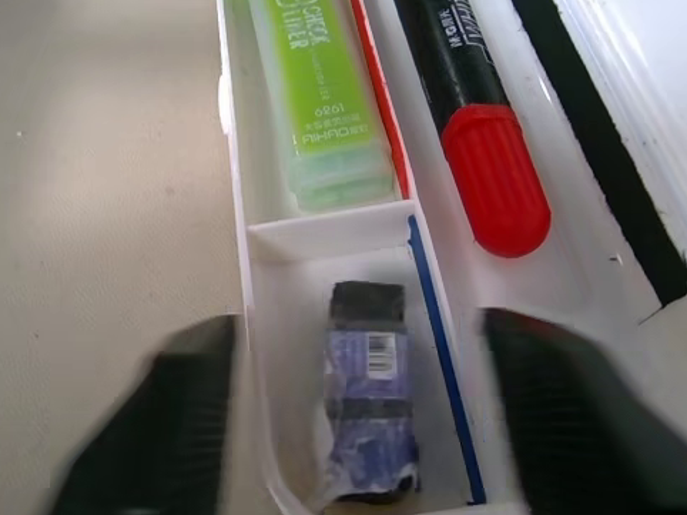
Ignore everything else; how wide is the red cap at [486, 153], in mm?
Roughly 16 mm.
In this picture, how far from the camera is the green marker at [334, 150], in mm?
Roughly 124 mm.
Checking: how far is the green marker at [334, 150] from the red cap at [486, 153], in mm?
Roughly 33 mm.
